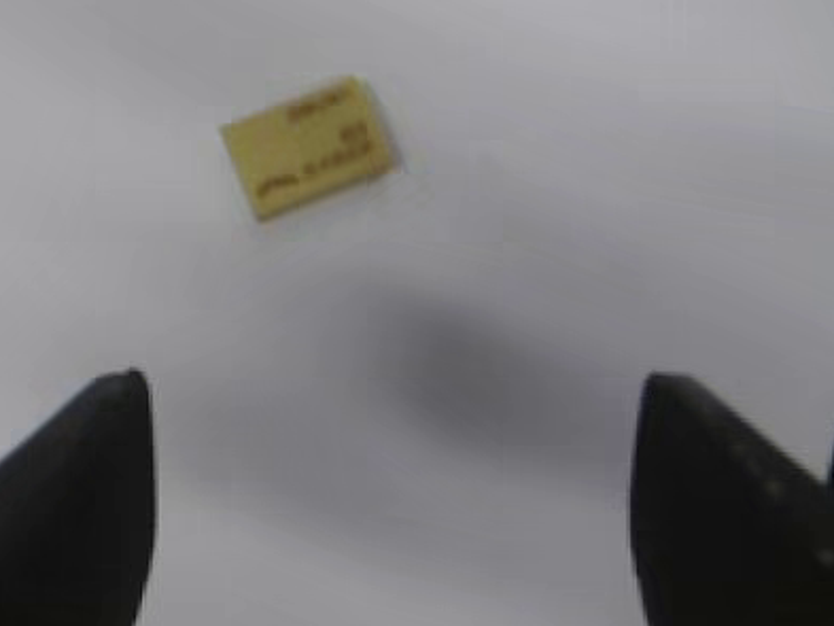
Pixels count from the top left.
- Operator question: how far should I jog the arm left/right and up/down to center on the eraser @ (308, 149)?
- You'd go 0.6 in to the left and 0.0 in up.
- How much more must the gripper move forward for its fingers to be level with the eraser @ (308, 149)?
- Around 4.3 in to go.
